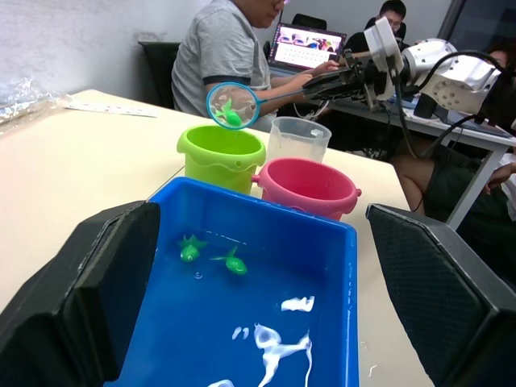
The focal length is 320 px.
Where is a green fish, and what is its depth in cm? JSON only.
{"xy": [190, 246], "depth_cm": 31.5}
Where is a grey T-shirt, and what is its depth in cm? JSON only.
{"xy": [221, 50], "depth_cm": 86.2}
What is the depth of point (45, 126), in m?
0.559
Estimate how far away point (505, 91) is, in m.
0.342
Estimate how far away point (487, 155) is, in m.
1.101
